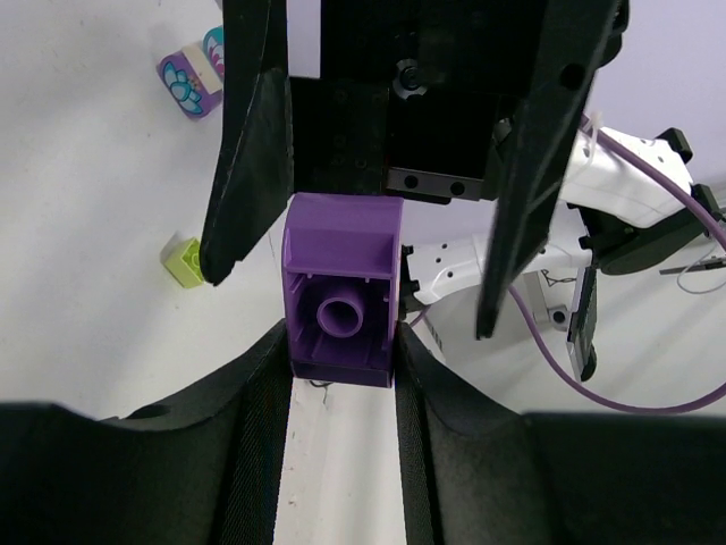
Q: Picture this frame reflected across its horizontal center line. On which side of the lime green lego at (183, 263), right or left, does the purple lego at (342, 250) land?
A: Right.
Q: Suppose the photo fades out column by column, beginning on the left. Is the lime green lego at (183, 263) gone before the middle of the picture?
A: Yes.
